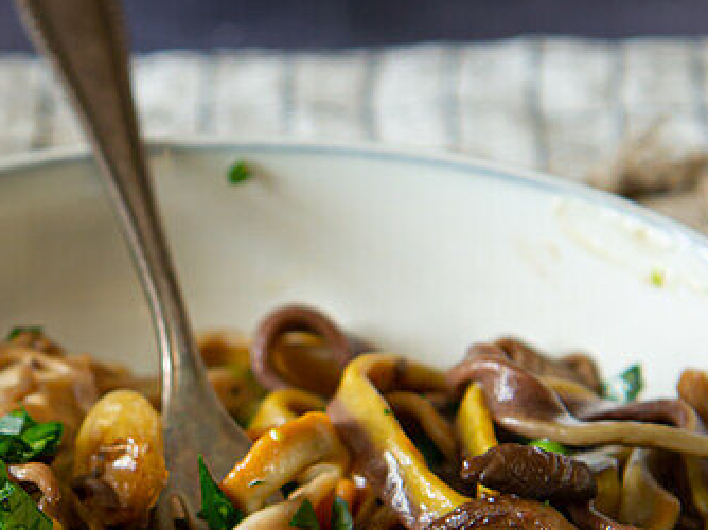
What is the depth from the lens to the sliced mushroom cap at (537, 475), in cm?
73.8
